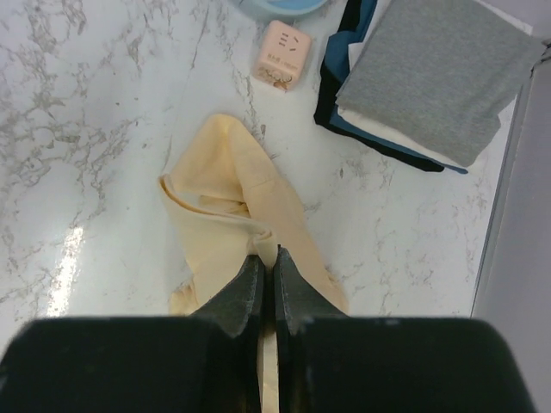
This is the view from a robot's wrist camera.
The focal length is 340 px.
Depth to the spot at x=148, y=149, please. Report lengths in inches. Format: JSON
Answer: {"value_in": 16.6}
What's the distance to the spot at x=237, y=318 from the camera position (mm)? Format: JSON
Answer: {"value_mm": 75}
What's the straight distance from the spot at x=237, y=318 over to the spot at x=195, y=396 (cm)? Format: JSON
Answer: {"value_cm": 4.3}
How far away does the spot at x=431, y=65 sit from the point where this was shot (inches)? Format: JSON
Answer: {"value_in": 15.9}
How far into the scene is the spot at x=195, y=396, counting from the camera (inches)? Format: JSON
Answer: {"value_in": 1.3}
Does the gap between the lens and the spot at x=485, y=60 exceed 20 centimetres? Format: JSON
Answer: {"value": true}
